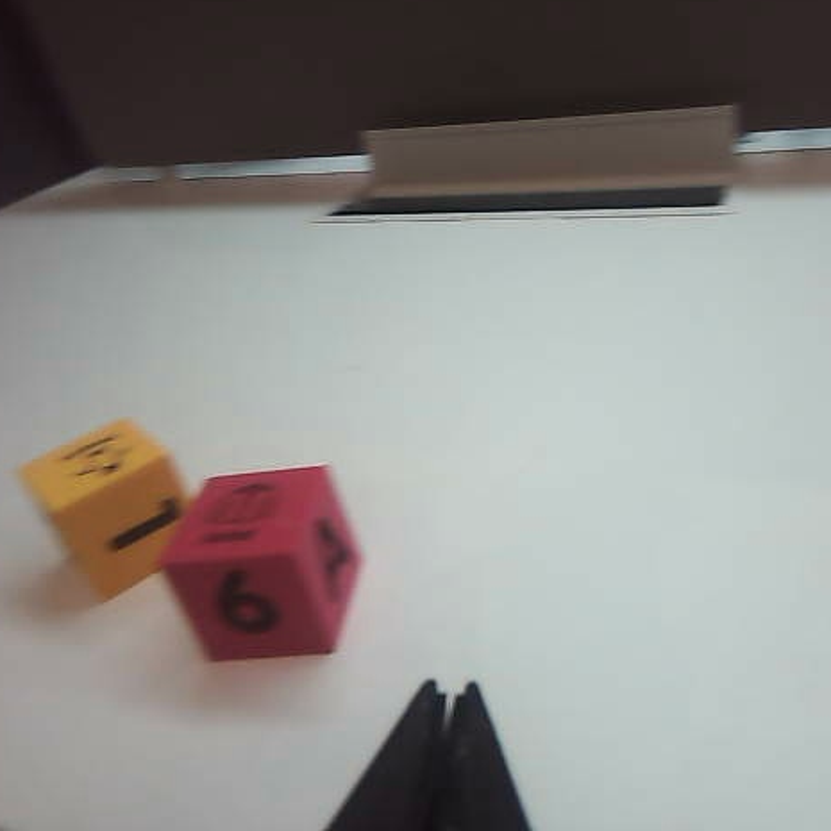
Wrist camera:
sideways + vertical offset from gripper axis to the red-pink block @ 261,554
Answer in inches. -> Left by 3.3in, down by 4.3in
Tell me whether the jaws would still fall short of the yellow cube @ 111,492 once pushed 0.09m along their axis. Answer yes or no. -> Yes
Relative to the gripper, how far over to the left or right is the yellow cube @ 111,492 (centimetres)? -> Left by 16.6cm
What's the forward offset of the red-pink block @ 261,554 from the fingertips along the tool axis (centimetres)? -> 14.5cm
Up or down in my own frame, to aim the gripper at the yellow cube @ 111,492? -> Down
